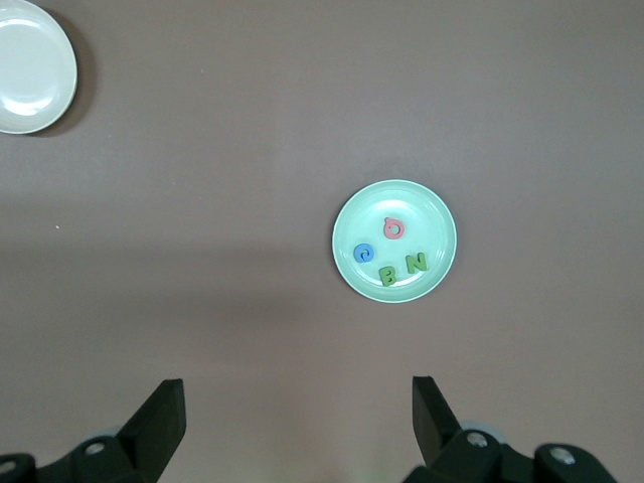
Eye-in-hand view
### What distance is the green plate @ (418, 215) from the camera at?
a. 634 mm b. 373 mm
a

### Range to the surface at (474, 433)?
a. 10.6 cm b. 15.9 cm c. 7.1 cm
a

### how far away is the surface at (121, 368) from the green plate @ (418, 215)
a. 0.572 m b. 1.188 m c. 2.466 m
a

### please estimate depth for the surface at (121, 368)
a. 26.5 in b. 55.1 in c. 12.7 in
a

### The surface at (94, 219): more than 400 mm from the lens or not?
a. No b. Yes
b

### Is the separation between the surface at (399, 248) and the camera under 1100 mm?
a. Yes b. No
a

